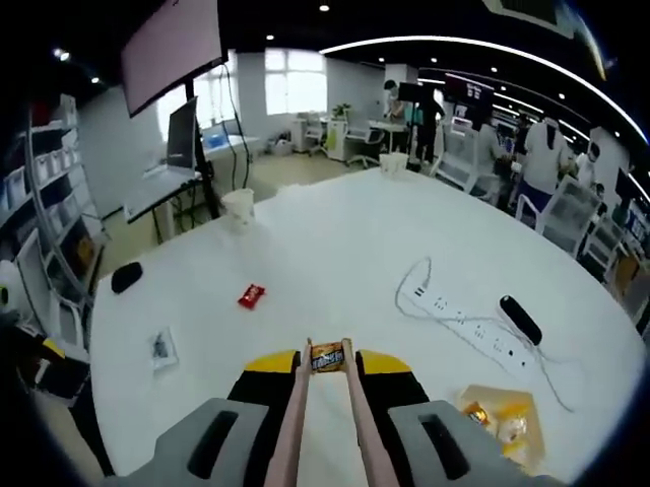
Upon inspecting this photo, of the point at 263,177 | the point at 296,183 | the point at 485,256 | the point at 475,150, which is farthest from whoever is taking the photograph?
the point at 263,177

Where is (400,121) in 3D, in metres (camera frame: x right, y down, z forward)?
(1.364, -2.454, 3.377)

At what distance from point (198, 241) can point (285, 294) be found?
28.7cm

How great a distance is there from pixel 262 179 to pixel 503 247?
3287 mm

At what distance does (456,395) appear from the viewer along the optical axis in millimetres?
189

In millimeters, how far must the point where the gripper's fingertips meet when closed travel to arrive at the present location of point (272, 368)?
59

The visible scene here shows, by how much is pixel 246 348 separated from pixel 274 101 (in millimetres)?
5196

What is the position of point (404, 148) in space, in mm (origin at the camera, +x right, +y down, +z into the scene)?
(1445, -1940, 3576)

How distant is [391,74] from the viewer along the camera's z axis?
4.312 meters

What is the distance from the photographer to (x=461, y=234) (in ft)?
1.540

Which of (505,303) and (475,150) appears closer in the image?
(505,303)

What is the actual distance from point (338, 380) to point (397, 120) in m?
4.342

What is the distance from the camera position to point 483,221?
1.739 ft

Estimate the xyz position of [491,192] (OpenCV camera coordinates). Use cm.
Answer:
(149.1, -53.8, 151.0)

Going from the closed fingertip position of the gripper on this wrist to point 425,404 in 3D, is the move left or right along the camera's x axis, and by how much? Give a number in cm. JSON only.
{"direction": "right", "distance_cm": 2.0}

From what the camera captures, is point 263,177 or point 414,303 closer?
point 414,303

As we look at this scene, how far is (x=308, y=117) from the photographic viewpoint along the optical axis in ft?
12.639

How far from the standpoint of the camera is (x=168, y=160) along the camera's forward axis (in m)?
0.639

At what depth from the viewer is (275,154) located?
4319 mm

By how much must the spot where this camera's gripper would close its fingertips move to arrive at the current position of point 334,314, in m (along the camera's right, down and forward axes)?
(-0.002, 0.037, 0.176)

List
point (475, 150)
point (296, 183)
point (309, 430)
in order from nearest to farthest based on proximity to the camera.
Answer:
point (309, 430), point (475, 150), point (296, 183)

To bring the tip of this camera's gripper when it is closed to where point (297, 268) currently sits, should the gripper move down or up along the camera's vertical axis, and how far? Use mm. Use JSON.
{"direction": "up", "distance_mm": 24}

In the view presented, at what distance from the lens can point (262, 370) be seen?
0.256ft

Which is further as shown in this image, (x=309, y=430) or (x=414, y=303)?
(x=414, y=303)

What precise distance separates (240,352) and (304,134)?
461.2cm

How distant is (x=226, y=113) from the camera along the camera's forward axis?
11.274 ft

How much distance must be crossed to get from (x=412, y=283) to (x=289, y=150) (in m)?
4.671
